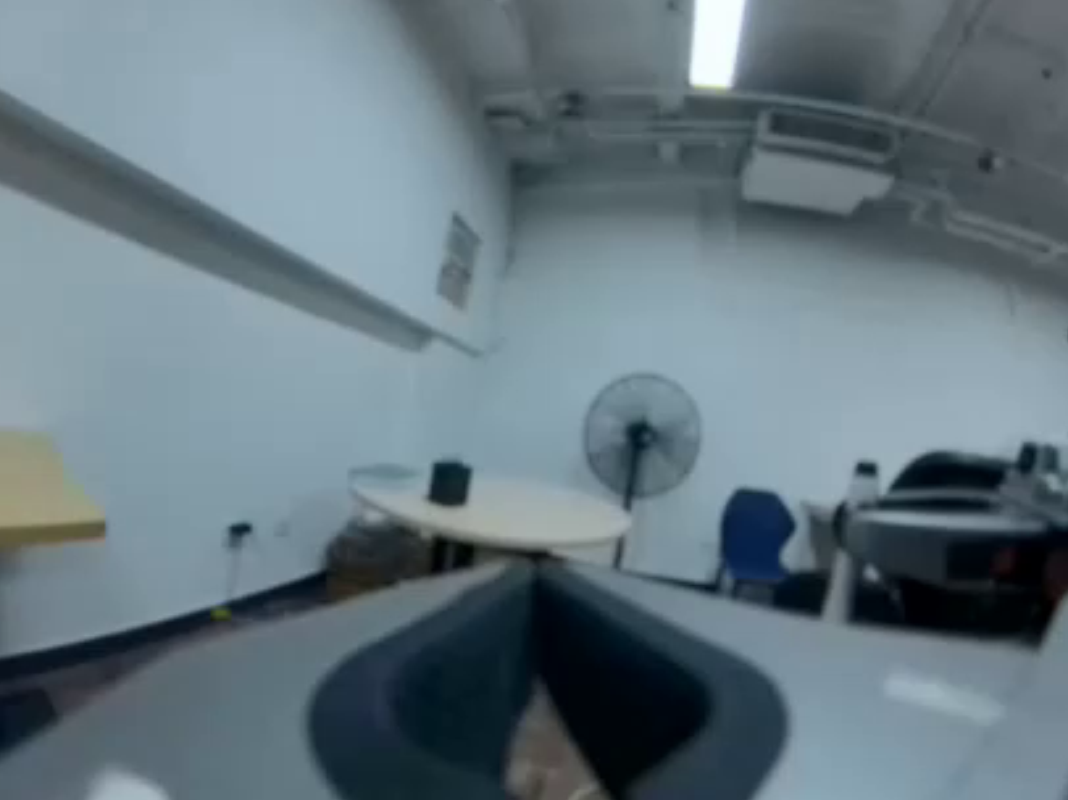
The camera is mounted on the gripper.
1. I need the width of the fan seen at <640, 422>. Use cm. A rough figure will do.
78
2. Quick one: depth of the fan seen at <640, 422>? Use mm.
2446
